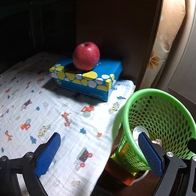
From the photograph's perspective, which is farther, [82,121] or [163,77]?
[163,77]

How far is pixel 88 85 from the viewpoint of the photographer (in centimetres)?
30.2

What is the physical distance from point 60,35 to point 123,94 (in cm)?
57.2

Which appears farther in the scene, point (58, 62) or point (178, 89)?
point (178, 89)

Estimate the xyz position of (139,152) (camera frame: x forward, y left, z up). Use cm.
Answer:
(17.2, -8.3, -10.7)

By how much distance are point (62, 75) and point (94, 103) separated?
140 millimetres

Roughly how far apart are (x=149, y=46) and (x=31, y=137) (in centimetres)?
47.1

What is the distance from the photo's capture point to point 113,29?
310mm

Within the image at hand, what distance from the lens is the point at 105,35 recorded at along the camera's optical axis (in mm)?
339

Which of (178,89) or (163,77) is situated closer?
(178,89)

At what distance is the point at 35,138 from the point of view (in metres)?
0.240

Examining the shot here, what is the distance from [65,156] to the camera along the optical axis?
0.212 metres

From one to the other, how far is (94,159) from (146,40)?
387 millimetres

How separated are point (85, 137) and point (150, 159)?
7.77 inches

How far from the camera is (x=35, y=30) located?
54.9 cm

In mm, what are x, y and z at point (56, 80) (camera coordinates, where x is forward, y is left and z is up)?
(372, 160, 67)

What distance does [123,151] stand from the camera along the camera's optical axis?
0.954ft

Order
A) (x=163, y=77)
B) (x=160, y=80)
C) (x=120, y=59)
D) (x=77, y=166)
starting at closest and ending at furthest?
1. (x=77, y=166)
2. (x=120, y=59)
3. (x=163, y=77)
4. (x=160, y=80)

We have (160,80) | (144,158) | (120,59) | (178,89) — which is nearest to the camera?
(144,158)

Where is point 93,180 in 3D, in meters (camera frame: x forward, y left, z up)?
(0.172, 0.010, -0.178)

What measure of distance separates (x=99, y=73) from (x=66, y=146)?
0.222m

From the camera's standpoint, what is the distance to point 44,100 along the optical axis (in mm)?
340

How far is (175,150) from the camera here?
0.848 ft
